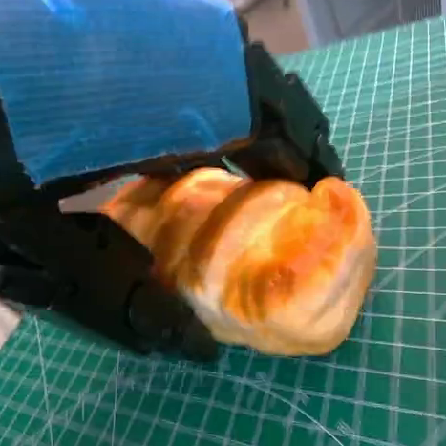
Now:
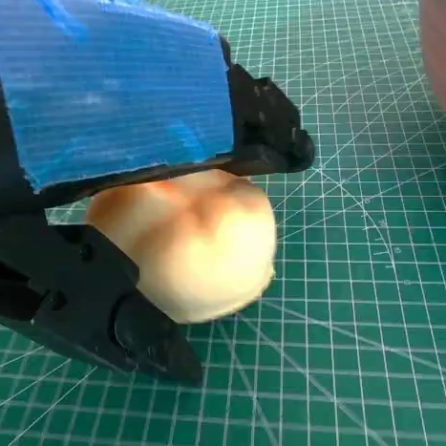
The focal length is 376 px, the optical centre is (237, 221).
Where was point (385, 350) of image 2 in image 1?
out of view
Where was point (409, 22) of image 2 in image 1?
out of view
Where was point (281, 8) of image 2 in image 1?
[367, 93]
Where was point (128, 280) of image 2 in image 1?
on the gripper
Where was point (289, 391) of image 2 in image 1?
out of view
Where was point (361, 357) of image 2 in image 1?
out of view
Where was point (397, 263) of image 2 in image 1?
out of view
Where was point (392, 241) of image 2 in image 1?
out of view
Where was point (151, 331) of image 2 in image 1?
on the gripper
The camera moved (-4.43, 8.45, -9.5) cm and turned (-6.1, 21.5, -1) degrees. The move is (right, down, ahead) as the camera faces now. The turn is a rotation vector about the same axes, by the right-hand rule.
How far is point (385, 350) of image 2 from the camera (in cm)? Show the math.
Match in image 1: out of view, so can't triangulate
Depth ≈ 14.1 cm
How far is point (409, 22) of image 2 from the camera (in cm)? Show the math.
Match in image 1: out of view, so can't triangulate
Depth ≈ 28.7 cm
